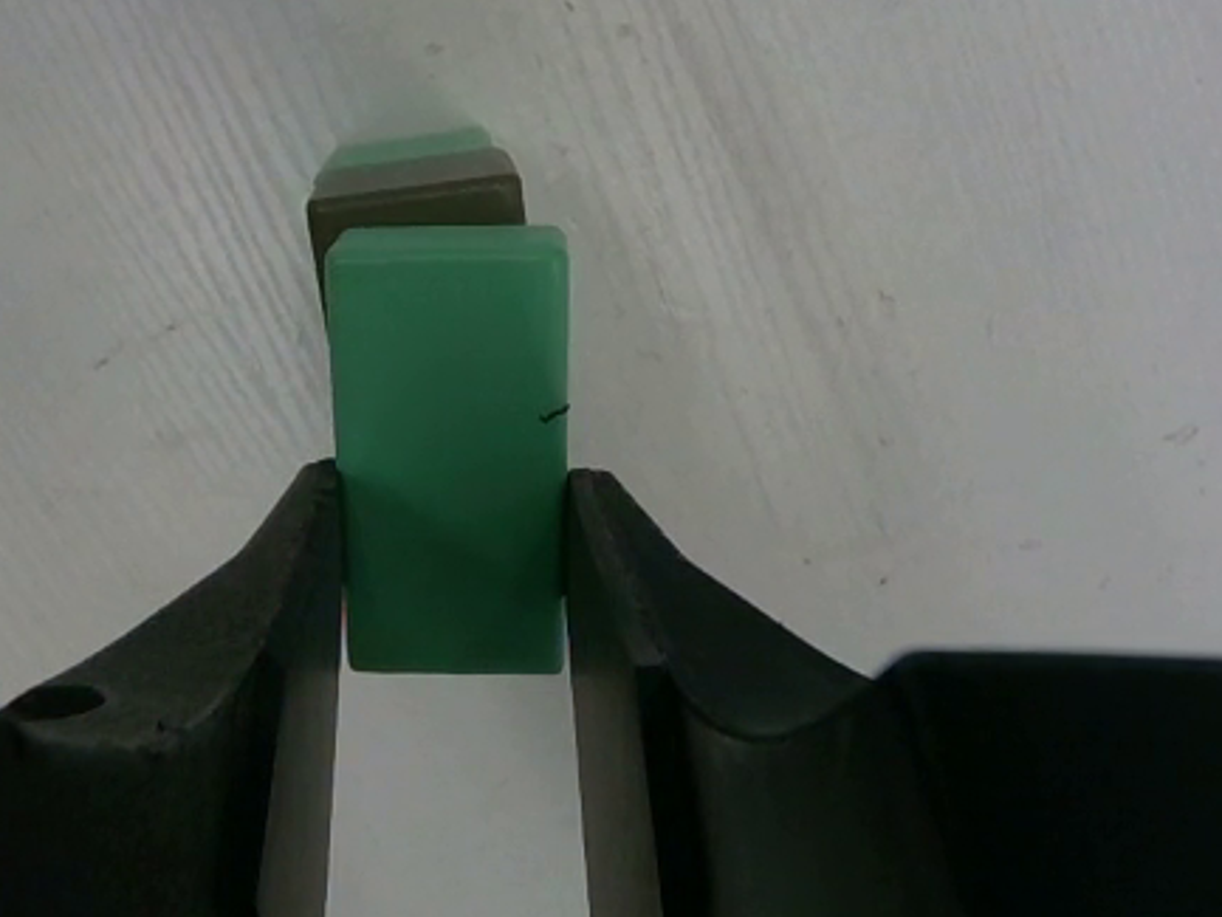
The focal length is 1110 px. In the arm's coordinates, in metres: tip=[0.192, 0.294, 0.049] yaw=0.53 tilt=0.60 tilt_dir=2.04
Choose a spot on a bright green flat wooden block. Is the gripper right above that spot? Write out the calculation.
Bright green flat wooden block: pixel (450, 356)
Spot straight below the gripper: (466, 464)
Gap right in the image ≈ -0.002 m
Gap up in the image ≈ 0.018 m
Image right, in the arm's axes = (cos(yaw), sin(yaw)) = (cos(0.53), sin(0.53)) = (0.863, 0.506)
Image up, in the arm's axes = (-sin(yaw), cos(yaw)) = (-0.506, 0.863)
Move = gap right · image right + gap up · image up = -0.002 · (0.863, 0.506) + 0.018 · (-0.506, 0.863) = (-0.011, 0.015) m
Goal = tip + move = (0.192, 0.294) + (-0.011, 0.015) = (0.181, 0.309) m
Distance to move = √((-0.011)² + 0.015²) = 0.019 m
Lined up (within 0.02 m)? 0.019 < 0.02, so yes
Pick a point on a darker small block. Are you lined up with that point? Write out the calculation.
Darker small block: pixel (410, 196)
Spot straight below the gripper: (466, 464)
Gap right in the image ≈ -0.007 m
Gap up in the image ≈ 0.035 m
Image right, in the arm's axes = (cos(yaw), sin(yaw)) = (cos(0.53), sin(0.53)) = (0.863, 0.506)
Image up, in the arm's axes = (-sin(yaw), cos(yaw)) = (-0.506, 0.863)
Move = gap right · image right + gap up · image up = -0.007 · (0.863, 0.506) + 0.035 · (-0.506, 0.863) = (-0.024, 0.027) m
Goal = tip + move = (0.192, 0.294) + (-0.024, 0.027) = (0.168, 0.321) m
Distance to move = √((-0.024)² + 0.027²) = 0.036 m
Lined up (within 0.02 m)? 0.036 ≥ 0.02, so no
